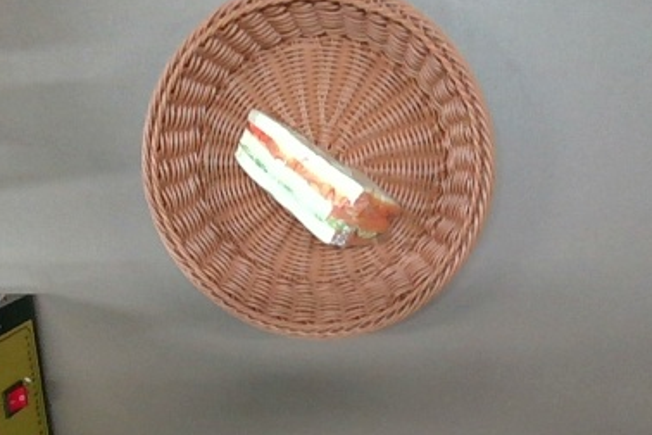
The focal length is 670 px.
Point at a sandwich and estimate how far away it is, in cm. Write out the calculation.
Position in the image: (314, 176)
Opposite edges: (290, 213), (327, 158)
Span in pixels = √((327 - 290)² + (213 - 158)²) = 66 px
True span ≈ 5.1 cm
Distance = focal length × true span / span in pixels = 670 × 5.1 / 66 = 51.8 cm
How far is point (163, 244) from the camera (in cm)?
63.0
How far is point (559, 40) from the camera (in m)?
0.574
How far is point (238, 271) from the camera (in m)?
0.614
